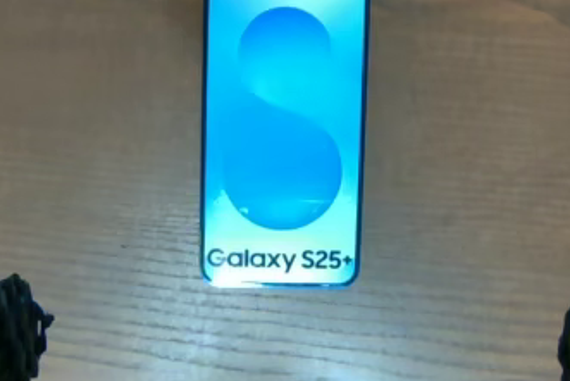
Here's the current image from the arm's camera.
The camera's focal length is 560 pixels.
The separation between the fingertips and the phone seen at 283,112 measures 17 cm.
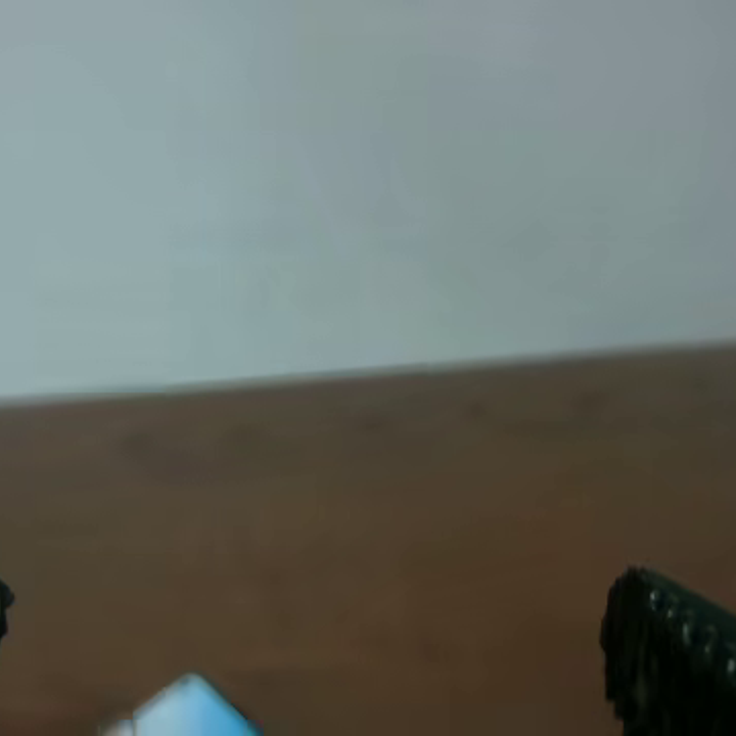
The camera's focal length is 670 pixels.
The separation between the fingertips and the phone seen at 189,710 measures 24 cm.
